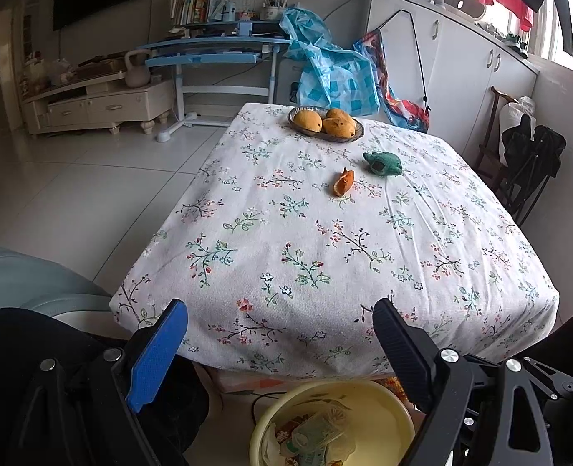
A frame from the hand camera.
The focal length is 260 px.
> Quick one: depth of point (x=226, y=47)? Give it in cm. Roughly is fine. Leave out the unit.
94
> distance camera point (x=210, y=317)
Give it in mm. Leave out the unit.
183
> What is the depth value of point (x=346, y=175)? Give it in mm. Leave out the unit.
314
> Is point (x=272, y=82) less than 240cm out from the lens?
yes
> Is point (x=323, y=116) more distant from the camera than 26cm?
yes
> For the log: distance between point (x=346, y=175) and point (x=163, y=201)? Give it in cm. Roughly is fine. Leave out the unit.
83
